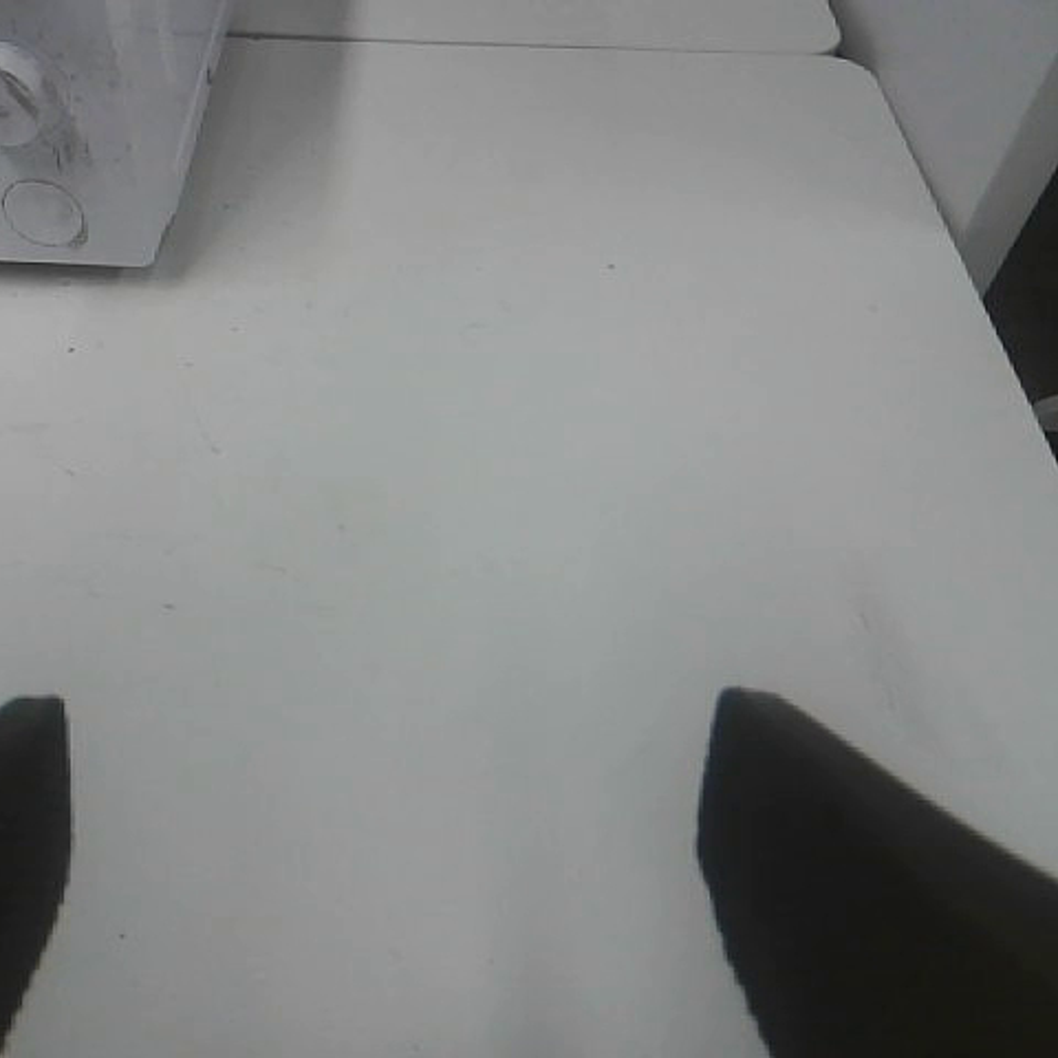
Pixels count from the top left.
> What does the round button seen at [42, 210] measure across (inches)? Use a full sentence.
The physical width of the round button seen at [42, 210] comes out to 1.4 in.
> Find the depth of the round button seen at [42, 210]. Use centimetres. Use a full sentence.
The estimated depth of the round button seen at [42, 210] from the camera is 49.7 cm.
